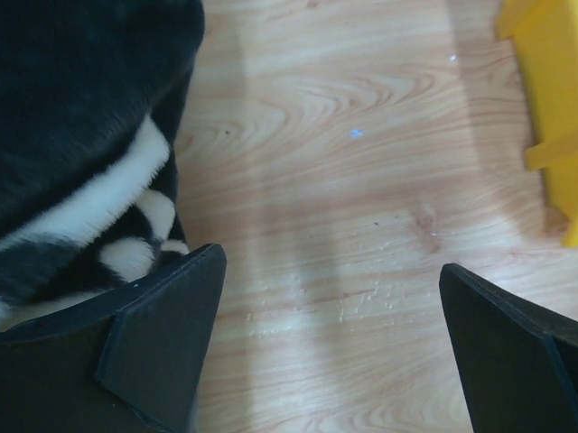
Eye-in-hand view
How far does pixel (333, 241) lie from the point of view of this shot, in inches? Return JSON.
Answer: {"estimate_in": 10.0}
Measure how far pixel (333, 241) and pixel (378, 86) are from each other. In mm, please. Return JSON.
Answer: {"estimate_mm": 108}
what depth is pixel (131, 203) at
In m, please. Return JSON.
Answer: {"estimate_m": 0.155}
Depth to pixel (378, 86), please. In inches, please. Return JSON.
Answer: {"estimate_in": 10.1}
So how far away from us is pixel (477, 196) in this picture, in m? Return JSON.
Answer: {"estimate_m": 0.243}
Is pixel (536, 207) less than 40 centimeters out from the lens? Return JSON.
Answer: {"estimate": true}
